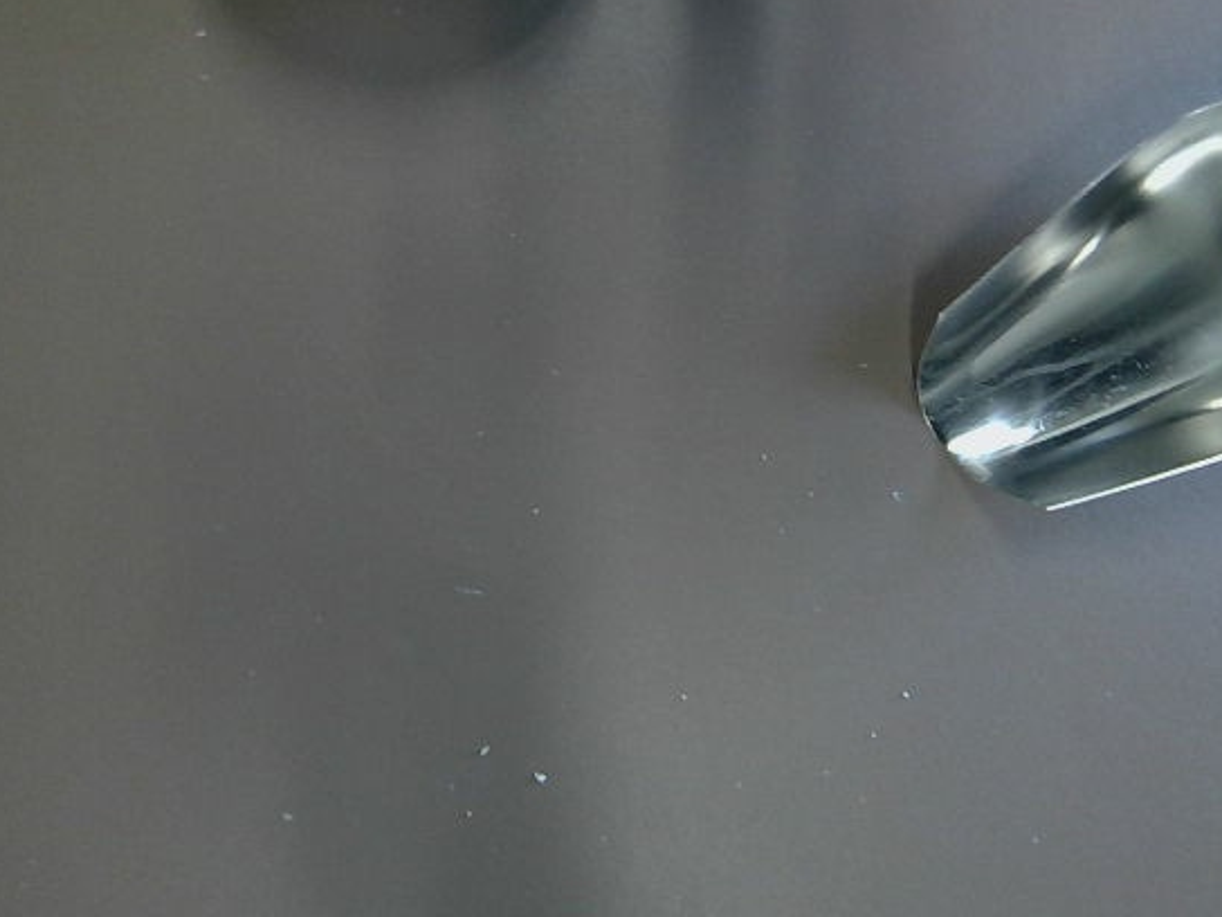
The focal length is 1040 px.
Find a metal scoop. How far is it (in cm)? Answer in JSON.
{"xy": [1160, 333], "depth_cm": 31.4}
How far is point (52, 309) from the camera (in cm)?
33.1
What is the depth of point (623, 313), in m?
0.334
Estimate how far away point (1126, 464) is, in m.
0.317
